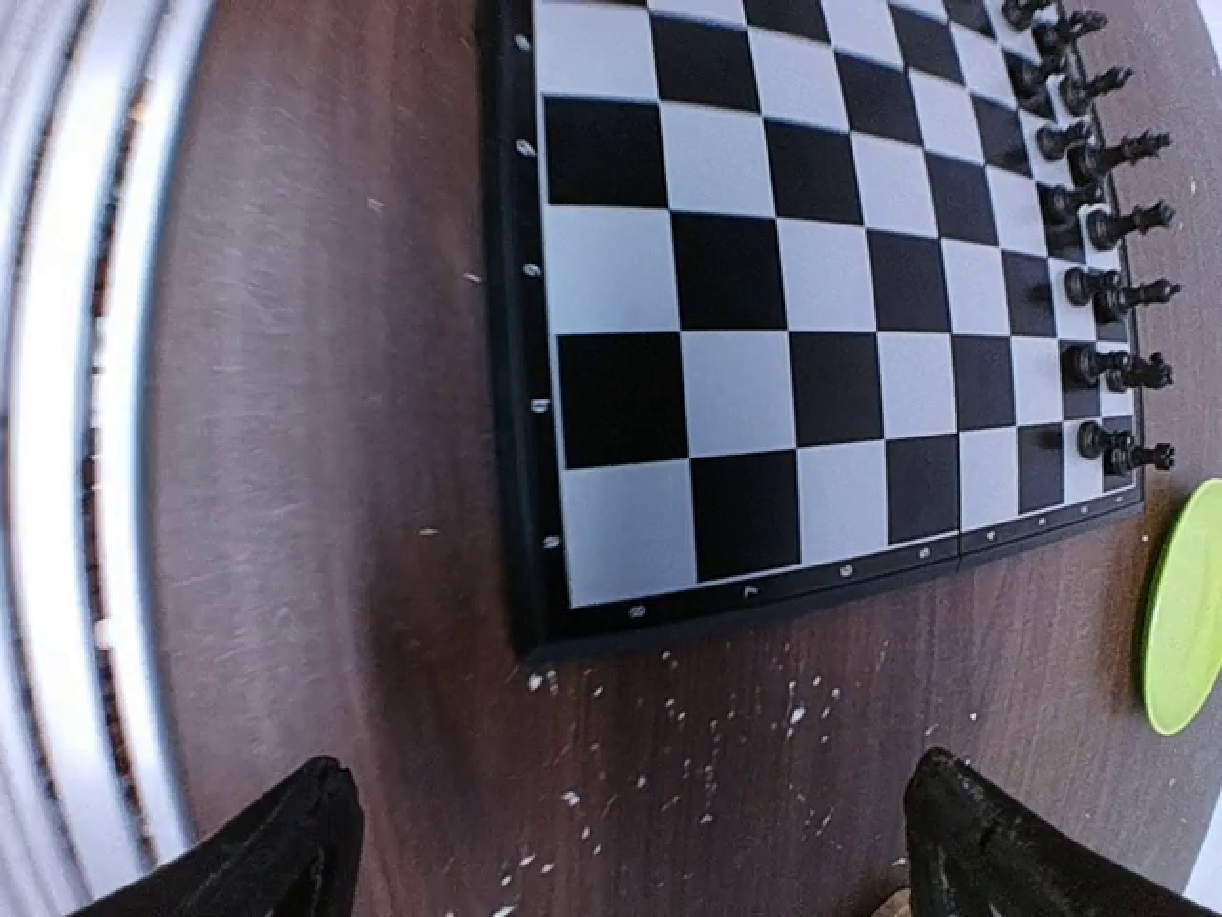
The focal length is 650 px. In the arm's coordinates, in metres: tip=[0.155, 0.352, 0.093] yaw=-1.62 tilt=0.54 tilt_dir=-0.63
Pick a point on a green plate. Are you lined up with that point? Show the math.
Green plate: at (1173, 616)
Spot straight below the gripper: (539, 671)
Error right in the image ≈ 0.354 m
Error up in the image ≈ -0.039 m (measured in the arm's xy plane; from this camera angle, the point appears above the landing spot)
Image right, in the arm's axes = (cos(yaw), sin(yaw)) = (cos(-1.62), sin(-1.62)) = (-0.049, -0.999)
Image up, in the arm's axes = (-sin(yaw), cos(yaw)) = (0.999, -0.049)
Move = error right · image right + error up · image up = 0.354 · (-0.049, -0.999) + (-0.039) · (0.999, -0.049) = (-0.056, -0.352) m
Target = tip + move = (0.155, 0.352) + (-0.056, -0.352) = (0.099, 0.000) m
Distance to move = √((-0.056)² + (-0.352)²) = 0.356 m
Lined up (within 0.02 m)? 0.356 ≥ 0.02, so no
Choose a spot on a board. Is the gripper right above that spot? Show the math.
Board: at (787, 319)
Spot straight below the gripper: (539, 671)
Error right in the image ≈ 0.065 m
Error up in the image ≈ 0.092 m
Image right, in the arm's axes = (cos(yaw), sin(yaw)) = (cos(-1.62), sin(-1.62)) = (-0.049, -0.999)
Image up, in the arm's axes = (-sin(yaw), cos(yaw)) = (0.999, -0.049)
Move = error right · image right + error up · image up = 0.065 · (-0.049, -0.999) + 0.092 · (0.999, -0.049) = (0.089, -0.069) m
Target = tip + move = (0.155, 0.352) + (0.089, -0.069) = (0.244, 0.283) m
Distance to move = √(0.089² + (-0.069)²) = 0.113 m
Lined up (within 0.02 m)? 0.113 ≥ 0.02, so no
